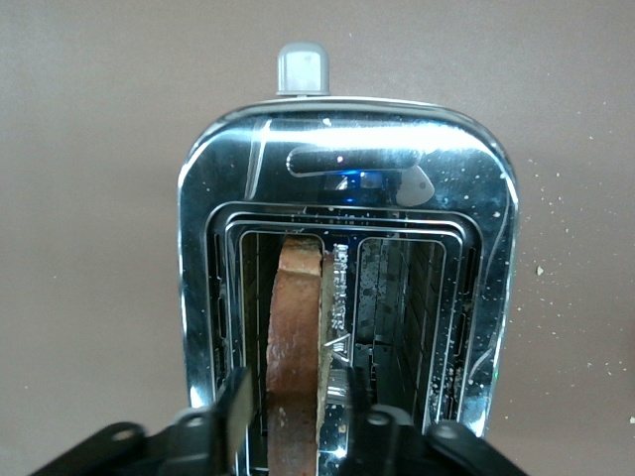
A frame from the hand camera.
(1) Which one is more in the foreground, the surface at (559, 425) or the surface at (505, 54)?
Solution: The surface at (505, 54).
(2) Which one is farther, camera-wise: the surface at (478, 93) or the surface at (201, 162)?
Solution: The surface at (478, 93).
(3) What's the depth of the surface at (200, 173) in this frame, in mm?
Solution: 160 millimetres.
